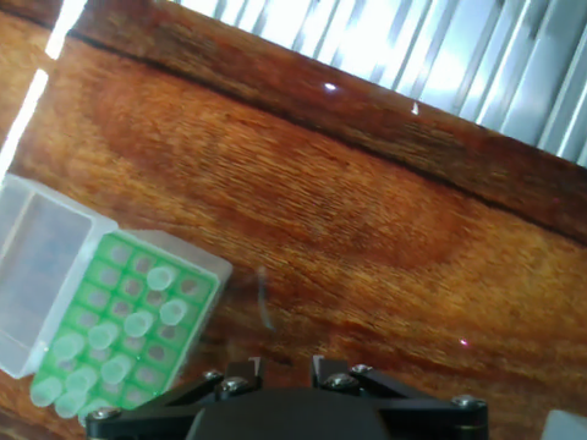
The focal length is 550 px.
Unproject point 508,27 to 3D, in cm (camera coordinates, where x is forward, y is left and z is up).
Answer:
(51.2, -19.9, 17.8)

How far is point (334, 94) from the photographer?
514mm

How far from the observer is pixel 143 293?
37.9 cm

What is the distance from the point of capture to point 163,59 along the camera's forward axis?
0.52 metres

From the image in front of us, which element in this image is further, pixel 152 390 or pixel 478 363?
pixel 478 363

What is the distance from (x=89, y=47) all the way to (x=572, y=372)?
1.771 feet

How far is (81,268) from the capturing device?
1.289 feet

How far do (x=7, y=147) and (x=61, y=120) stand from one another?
0.06 m

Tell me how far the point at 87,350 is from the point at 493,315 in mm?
351

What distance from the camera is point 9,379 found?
0.52m

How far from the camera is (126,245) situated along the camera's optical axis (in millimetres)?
382

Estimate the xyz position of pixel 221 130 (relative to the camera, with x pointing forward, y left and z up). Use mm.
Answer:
(516, 67, 84)

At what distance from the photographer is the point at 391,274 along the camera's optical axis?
0.51 m

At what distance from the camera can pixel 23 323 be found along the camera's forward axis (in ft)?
1.59

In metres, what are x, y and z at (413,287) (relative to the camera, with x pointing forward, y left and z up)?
(0.513, -0.112, -0.063)

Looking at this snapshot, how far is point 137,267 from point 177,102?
0.20 metres

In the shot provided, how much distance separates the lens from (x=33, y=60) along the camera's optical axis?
52.0cm

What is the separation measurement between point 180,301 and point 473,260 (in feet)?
0.92

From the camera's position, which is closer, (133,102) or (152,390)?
(152,390)

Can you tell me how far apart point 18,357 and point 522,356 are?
0.43m
